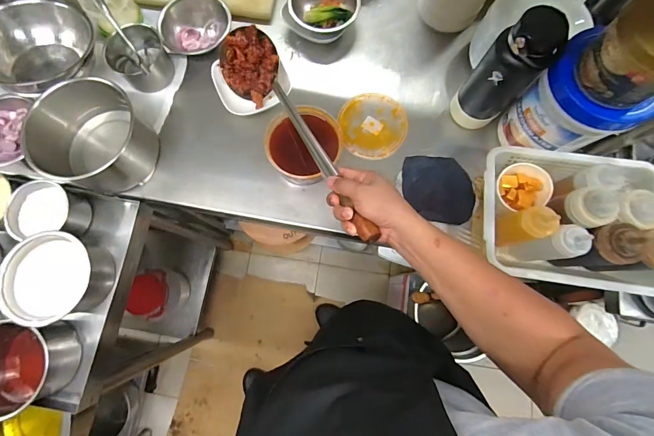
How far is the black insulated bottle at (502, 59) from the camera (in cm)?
61.1
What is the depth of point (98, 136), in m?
0.60
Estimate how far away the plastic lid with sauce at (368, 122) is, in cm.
73.1
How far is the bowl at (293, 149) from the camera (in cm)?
69.1
